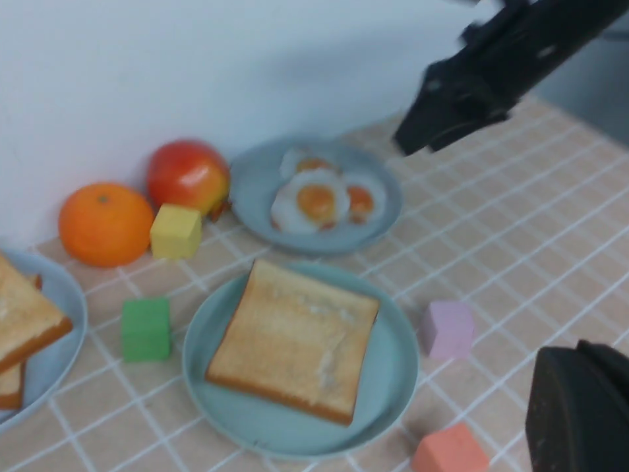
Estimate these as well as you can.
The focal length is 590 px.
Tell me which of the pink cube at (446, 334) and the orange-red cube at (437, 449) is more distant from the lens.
the pink cube

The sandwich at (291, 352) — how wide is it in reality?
about 10.9 centimeters

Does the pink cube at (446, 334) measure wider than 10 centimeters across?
no

